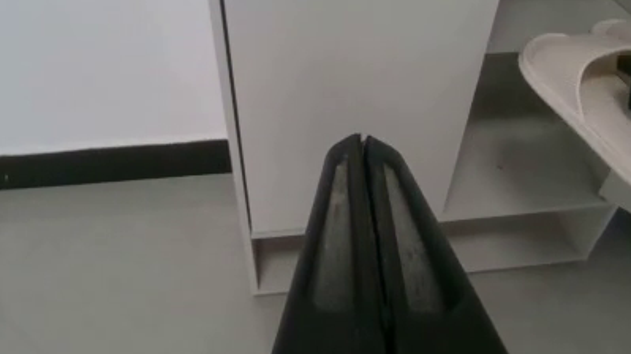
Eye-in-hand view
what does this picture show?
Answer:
A closed black gripper points toward a white cabinet with open shelves, with a cream curved item at the right edge.
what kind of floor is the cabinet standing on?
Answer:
It stands on a plain grey indoor floor.
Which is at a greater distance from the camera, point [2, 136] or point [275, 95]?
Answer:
Point [2, 136]
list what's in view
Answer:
white cabinet with open shelves, cream curved item, black gripper fingers, wall, floor
